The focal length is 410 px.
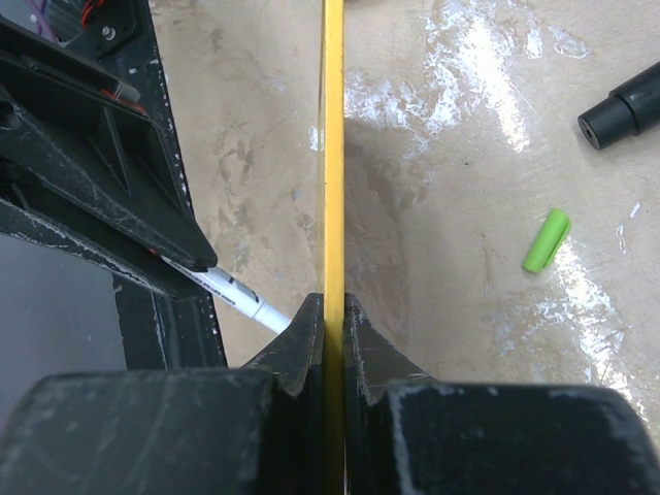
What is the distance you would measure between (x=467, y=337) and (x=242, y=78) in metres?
0.295

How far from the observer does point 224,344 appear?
358mm

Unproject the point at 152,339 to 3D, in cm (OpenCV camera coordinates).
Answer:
(-17.8, 8.2, 38.5)

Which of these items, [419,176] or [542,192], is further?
[419,176]

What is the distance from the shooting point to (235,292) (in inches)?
6.34

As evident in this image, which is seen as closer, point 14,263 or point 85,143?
point 85,143

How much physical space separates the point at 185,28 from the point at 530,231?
0.378 m

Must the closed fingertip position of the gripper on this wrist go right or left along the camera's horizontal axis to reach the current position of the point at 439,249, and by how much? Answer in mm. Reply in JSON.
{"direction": "right", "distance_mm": 74}

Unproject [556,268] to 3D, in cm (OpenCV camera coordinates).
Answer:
(14.0, 0.9, 25.8)

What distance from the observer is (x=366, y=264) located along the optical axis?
1.016 ft

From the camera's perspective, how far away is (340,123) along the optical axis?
0.380 feet

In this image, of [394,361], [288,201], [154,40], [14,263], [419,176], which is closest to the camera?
[394,361]

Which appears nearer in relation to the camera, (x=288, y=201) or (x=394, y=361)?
(x=394, y=361)

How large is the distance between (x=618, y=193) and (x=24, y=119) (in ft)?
0.976

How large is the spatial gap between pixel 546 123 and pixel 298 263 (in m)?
0.206

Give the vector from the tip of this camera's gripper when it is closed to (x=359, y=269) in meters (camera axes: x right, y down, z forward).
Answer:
(0.018, -0.006, 0.162)

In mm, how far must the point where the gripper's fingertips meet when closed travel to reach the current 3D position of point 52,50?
146

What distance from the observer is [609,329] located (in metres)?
0.244

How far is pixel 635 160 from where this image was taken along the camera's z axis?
0.803 feet

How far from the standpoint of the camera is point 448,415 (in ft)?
0.102

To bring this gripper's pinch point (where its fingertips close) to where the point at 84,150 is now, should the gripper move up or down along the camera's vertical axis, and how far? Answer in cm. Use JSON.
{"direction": "up", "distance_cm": 5.6}

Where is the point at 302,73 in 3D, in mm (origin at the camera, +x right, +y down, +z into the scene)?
(-30, -154, 345)

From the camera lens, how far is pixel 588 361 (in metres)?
0.248

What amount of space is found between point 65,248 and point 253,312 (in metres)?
0.072

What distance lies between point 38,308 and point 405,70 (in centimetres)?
46.3

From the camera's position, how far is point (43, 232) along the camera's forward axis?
0.142 meters

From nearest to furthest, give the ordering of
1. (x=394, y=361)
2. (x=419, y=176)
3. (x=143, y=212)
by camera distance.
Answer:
(x=394, y=361) → (x=143, y=212) → (x=419, y=176)
